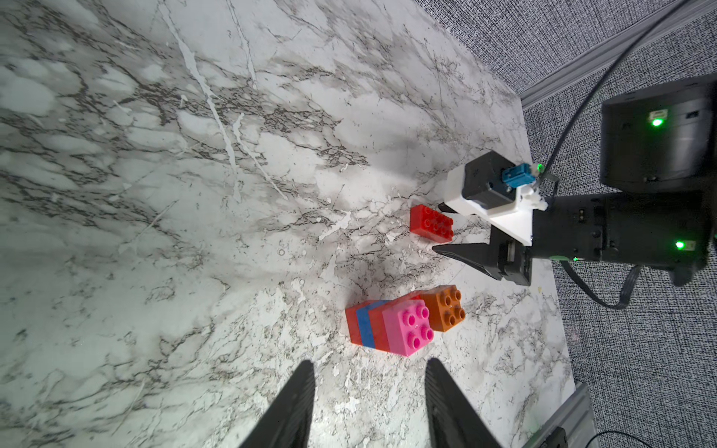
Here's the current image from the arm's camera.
- I'm trying to tell which is farther from the camera, the spot at pixel (x=147, y=399) or the spot at pixel (x=515, y=185).
- the spot at pixel (x=515, y=185)
- Could you estimate how far the spot at pixel (x=136, y=201) is from the camera?
- about 16.2 cm
- By what amount is the spot at pixel (x=446, y=74) deeper than the spot at pixel (x=149, y=105)?
- about 26.6 cm
- Which of the two, the spot at pixel (x=423, y=100) or the spot at pixel (x=403, y=260), is further from the camera?
- the spot at pixel (x=423, y=100)
